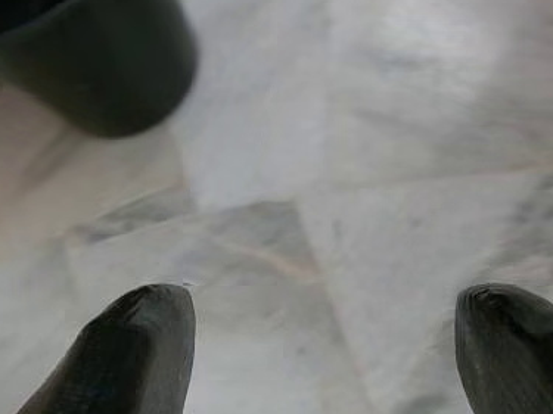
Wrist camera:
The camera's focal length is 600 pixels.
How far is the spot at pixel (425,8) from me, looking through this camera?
Roughly 0.854 meters
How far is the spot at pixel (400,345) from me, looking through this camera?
Roughly 0.684 meters
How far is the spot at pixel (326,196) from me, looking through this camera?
Roughly 0.778 meters
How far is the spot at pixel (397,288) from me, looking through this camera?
Roughly 0.710 meters
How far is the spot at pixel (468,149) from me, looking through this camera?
Roughly 0.769 meters
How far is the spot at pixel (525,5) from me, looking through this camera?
Roughly 0.842 meters
